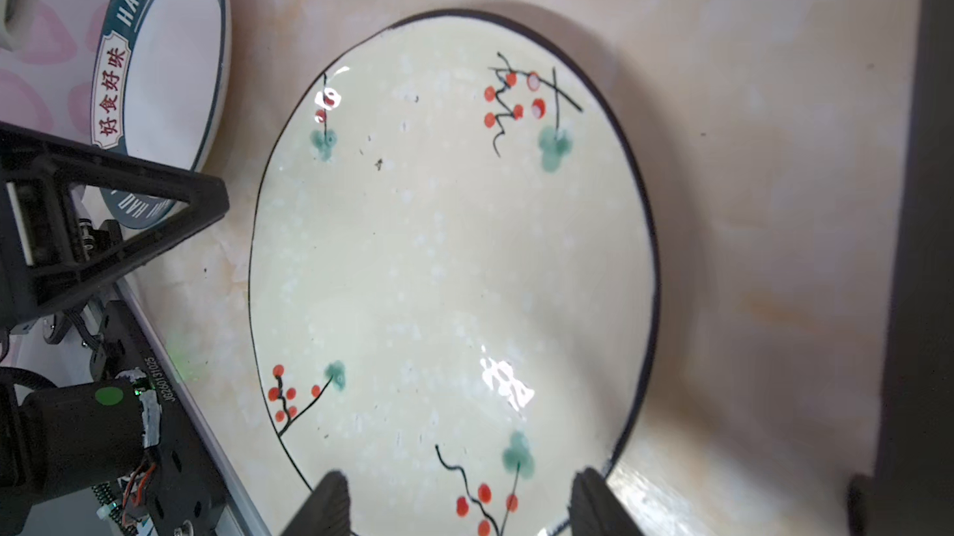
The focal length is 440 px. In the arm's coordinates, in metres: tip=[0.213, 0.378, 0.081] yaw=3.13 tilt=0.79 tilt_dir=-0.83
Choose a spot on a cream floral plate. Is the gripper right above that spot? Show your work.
Cream floral plate: pixel (453, 298)
Going straight down, the gripper lands at: (550, 426)
Gap right in the image ≈ -0.039 m
Gap up in the image ≈ 0.039 m
Image right, in the arm's axes = (cos(yaw), sin(yaw)) = (cos(3.13), sin(3.13)) = (-1.000, 0.012)
Image up, in the arm's axes = (-sin(yaw), cos(yaw)) = (-0.012, -1.000)
Move = gap right * image right + gap up * image up = -0.039 * (-1.000, 0.012) + 0.039 * (-0.012, -1.000) = (0.039, -0.039) m
New position = tip + move = (0.213, 0.378) + (0.039, -0.039) = (0.252, 0.339) m
Distance to move = sqrt(0.039^2 + (-0.039)^2) = 0.055 m
Lined up (within 0.02 m)? 0.055 >= 0.02, so no
